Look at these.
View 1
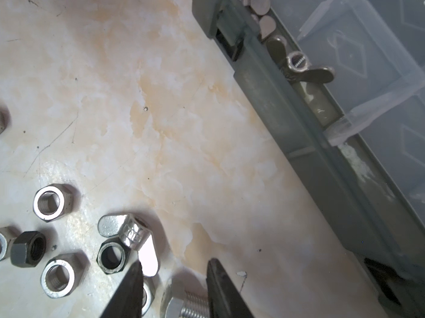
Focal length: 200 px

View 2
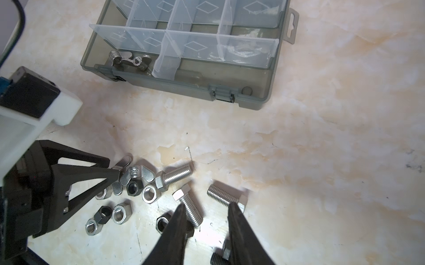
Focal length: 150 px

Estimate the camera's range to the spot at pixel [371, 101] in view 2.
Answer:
Approx. 184 millimeters.
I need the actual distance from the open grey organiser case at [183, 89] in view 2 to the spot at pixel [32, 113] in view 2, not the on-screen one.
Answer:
Approx. 146 millimeters.
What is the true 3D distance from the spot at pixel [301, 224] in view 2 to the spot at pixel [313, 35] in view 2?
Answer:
Approx. 240 millimeters.
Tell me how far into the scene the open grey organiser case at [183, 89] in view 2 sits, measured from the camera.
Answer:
Approx. 205 millimeters.
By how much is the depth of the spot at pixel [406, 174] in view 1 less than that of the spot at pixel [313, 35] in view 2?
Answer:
39 millimeters.
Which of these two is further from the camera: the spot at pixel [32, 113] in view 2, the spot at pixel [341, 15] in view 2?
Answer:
The spot at pixel [341, 15] in view 2.
